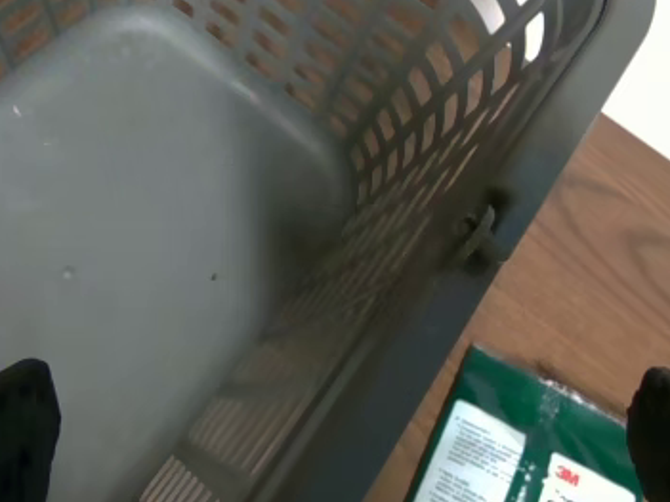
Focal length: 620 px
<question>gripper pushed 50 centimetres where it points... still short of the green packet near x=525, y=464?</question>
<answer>no</answer>
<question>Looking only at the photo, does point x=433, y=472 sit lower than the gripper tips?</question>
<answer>yes</answer>
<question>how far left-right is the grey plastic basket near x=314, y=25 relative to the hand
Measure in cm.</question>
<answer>left by 2.0 centimetres</answer>
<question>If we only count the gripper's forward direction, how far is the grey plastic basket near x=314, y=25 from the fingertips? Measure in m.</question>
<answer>0.312 metres</answer>
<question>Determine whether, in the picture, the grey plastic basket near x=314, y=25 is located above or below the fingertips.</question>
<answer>above</answer>
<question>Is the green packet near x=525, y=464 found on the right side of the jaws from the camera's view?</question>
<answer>yes</answer>
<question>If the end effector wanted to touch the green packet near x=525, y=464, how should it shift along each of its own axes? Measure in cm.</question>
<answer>right by 11.7 centimetres, down by 26.9 centimetres, forward by 20.9 centimetres</answer>
